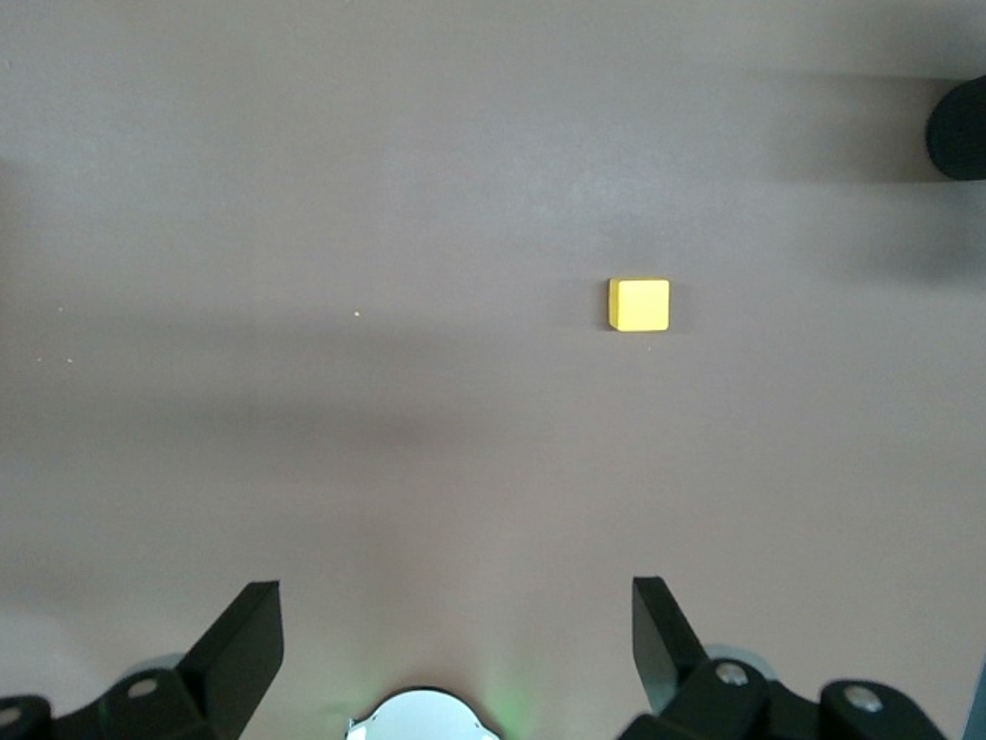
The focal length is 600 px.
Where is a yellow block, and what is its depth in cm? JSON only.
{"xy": [638, 299], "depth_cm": 59.0}
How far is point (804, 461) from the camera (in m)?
0.670
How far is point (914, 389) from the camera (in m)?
0.654
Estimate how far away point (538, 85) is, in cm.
58.7
